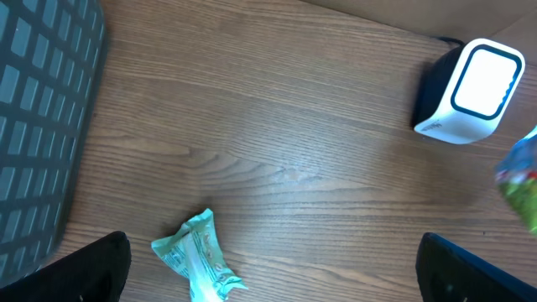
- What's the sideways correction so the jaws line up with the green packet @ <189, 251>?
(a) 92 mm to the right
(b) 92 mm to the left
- b
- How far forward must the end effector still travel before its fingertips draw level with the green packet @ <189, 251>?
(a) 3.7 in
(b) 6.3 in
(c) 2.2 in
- b
